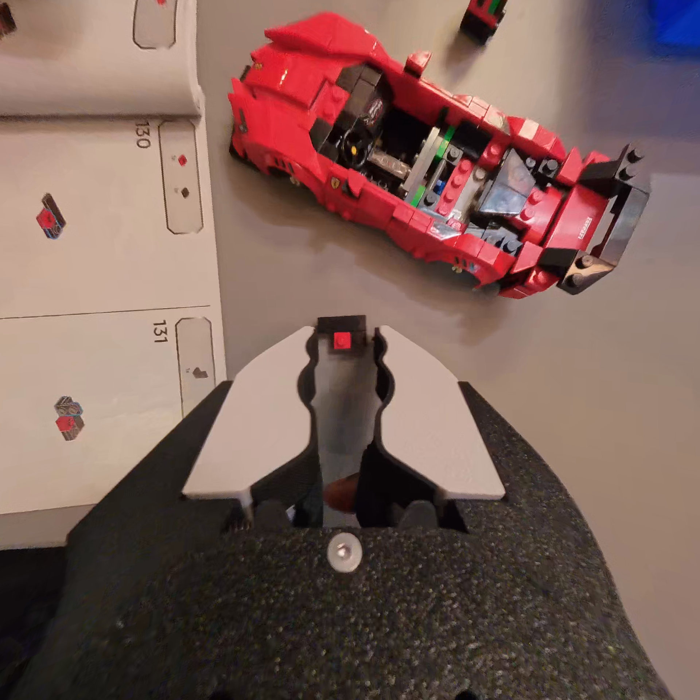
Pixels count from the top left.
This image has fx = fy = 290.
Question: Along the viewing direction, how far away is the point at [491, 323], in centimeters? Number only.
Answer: 15.6

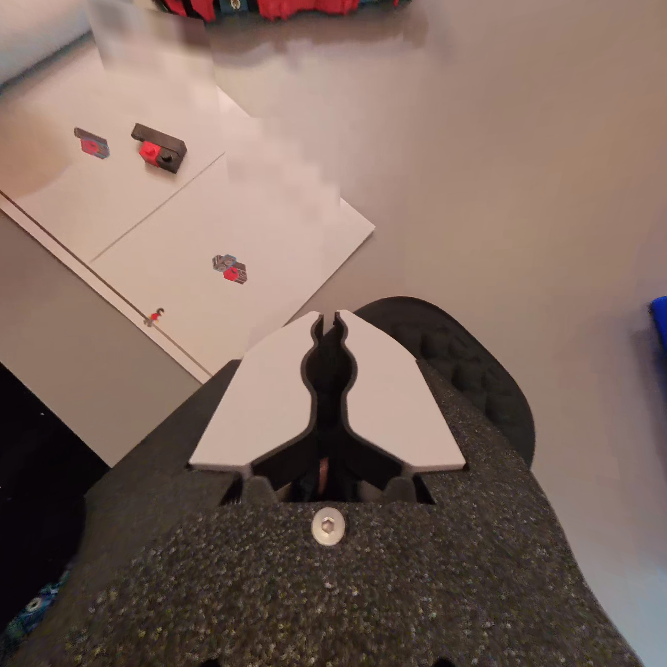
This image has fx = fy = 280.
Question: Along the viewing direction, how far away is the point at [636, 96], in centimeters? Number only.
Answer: 21.1

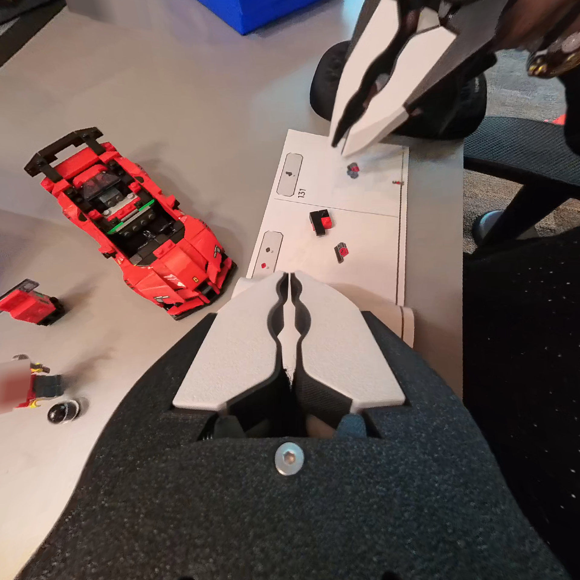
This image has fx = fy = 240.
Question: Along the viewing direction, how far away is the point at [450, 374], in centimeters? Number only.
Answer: 17.2

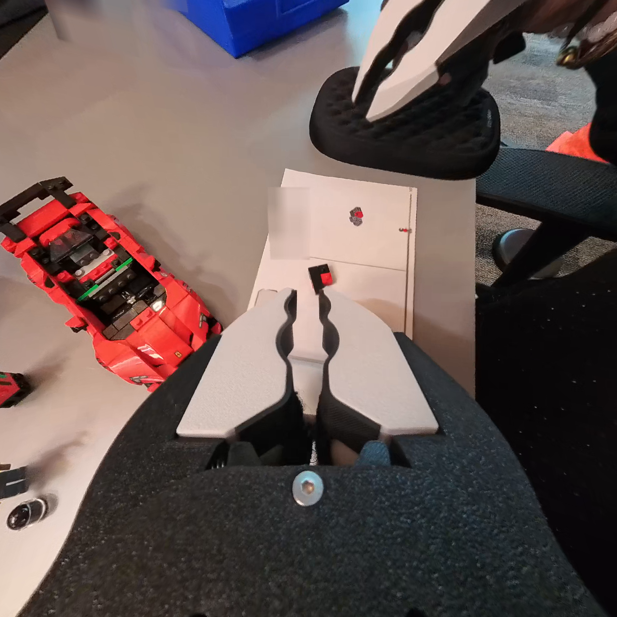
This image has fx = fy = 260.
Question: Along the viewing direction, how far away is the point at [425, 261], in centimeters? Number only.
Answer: 21.6

